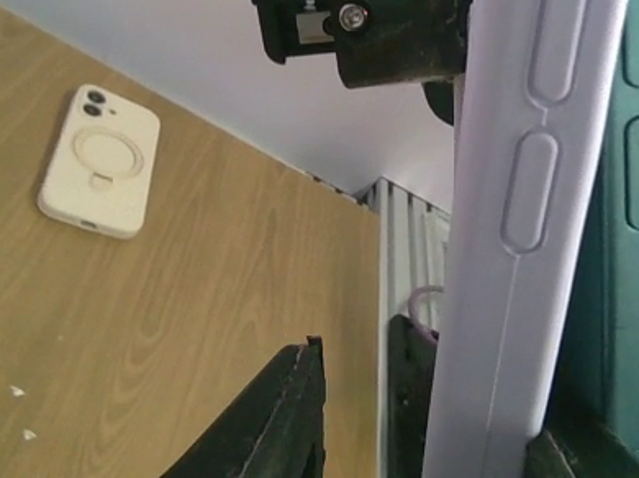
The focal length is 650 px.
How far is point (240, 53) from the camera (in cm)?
68.0
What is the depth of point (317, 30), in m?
0.179
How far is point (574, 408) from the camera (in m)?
0.070
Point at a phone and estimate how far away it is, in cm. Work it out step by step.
Pixel: (100, 167)
Edge pixels: (56, 146), (150, 177)
Span in the image = sqrt((150 - 56)**2 + (177 - 146)**2) = 99 px
Real span ~ 7.5 cm
Depth = focal length * real span / span in the image = 650 * 7.5 / 99 = 49.2 cm
